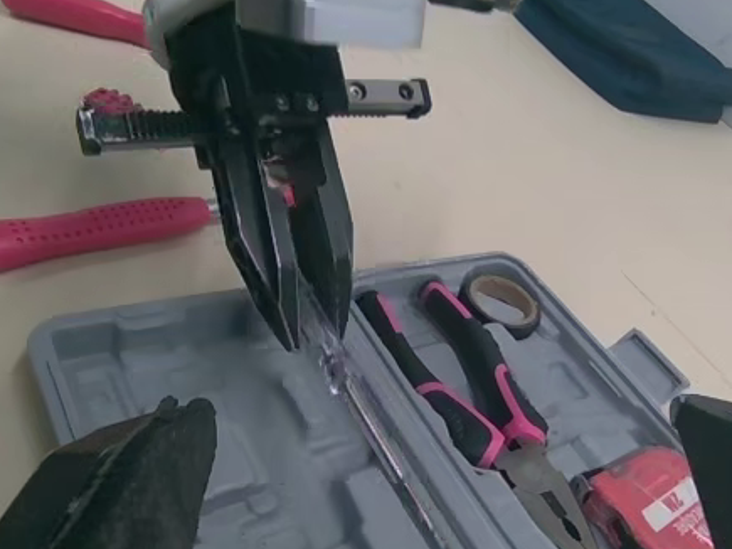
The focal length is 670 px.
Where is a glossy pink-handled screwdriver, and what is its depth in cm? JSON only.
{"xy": [4, 246], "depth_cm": 26.6}
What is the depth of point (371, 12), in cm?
14.5
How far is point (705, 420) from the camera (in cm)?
9.0
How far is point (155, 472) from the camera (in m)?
0.07
